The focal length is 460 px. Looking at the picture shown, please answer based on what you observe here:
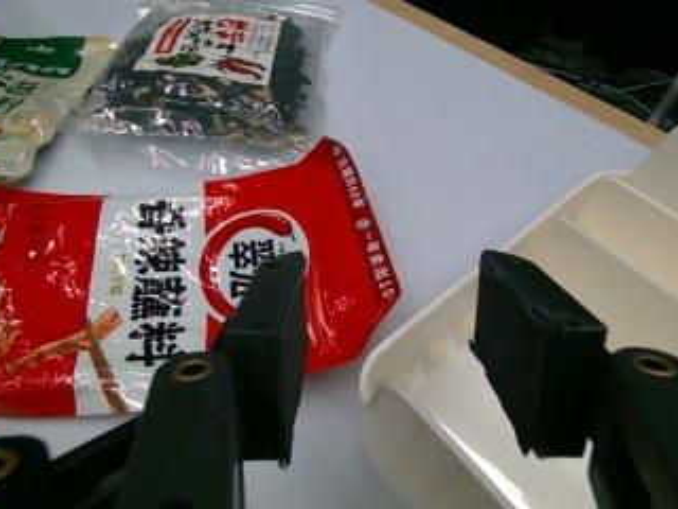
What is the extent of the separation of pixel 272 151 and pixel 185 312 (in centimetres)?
13.4

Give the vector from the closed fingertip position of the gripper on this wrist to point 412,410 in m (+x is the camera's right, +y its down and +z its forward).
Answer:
(0.009, 0.038, 0.018)

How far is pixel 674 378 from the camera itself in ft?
0.199

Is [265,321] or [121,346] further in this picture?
[121,346]

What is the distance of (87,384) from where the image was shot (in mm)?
211

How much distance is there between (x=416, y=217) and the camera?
30.7 centimetres

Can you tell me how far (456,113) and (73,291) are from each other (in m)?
0.312

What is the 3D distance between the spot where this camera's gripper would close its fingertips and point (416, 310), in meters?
0.154

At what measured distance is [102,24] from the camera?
0.443 m

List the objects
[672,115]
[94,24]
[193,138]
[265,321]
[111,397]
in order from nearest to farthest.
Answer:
[265,321]
[111,397]
[193,138]
[94,24]
[672,115]

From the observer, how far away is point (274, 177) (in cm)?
31.2

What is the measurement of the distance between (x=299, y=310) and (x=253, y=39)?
378mm

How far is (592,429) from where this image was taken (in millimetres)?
70

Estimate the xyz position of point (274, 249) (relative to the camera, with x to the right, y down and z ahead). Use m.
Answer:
(-0.037, -0.003, 0.269)

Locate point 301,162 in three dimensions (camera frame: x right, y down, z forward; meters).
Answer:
(-0.025, -0.062, 0.313)

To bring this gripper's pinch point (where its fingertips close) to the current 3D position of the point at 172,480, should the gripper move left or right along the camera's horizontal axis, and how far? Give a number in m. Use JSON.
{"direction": "left", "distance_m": 0.030}

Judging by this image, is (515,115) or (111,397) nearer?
(111,397)

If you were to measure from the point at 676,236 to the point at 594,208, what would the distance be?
4.4cm

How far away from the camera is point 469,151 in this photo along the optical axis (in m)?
0.356

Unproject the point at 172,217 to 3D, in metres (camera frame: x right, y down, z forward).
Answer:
(-0.101, -0.023, 0.284)

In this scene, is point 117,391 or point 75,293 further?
point 75,293

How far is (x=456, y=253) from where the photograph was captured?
0.289 metres

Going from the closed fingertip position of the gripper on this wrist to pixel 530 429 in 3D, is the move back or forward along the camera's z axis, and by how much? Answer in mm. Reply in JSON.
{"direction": "back", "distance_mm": 37}

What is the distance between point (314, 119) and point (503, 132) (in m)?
0.156

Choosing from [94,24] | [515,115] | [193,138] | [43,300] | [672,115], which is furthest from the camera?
[672,115]

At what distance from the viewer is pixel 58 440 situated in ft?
0.676

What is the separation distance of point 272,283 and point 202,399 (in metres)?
0.031
